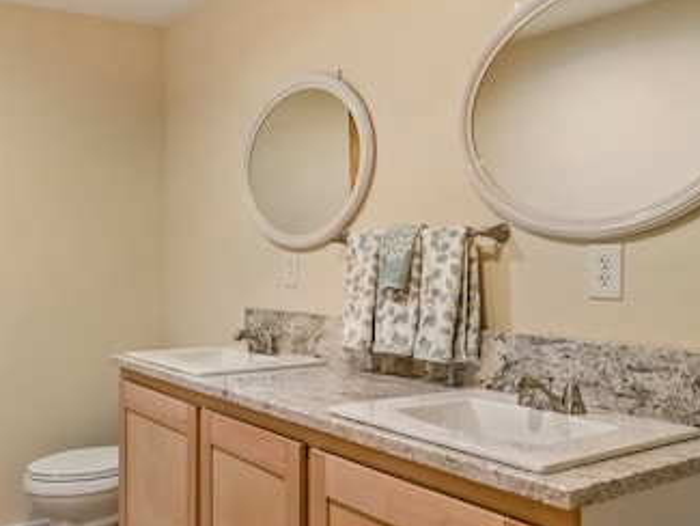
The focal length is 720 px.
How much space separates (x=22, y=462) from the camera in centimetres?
296

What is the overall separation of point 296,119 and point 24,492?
71.9 inches

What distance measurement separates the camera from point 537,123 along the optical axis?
6.05 ft

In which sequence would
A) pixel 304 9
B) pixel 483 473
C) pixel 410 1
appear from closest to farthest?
1. pixel 483 473
2. pixel 410 1
3. pixel 304 9

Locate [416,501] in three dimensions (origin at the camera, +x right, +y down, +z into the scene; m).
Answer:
(0.12, 0.44, 1.34)

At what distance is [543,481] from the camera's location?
3.72 ft

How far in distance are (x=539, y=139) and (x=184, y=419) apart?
1.20m

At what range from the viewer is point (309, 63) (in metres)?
2.53

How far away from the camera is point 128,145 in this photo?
3296 mm

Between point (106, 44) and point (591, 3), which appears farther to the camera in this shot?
point (106, 44)

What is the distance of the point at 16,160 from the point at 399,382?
6.53 ft

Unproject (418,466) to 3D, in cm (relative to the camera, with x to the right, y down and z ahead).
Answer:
(12, 37, 134)

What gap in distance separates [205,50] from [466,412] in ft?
6.76

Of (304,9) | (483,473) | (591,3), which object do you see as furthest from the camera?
(304,9)

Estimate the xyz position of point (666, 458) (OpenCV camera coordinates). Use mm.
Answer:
(521, 329, 1299)

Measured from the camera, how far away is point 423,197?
2.11 metres

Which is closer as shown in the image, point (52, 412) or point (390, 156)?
point (390, 156)

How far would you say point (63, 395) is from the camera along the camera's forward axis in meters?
3.09

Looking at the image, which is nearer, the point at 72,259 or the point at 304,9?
the point at 304,9

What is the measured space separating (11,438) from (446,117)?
2.26 metres

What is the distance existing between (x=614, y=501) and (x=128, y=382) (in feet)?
5.34

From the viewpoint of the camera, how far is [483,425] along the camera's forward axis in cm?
176

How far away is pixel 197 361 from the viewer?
8.38ft
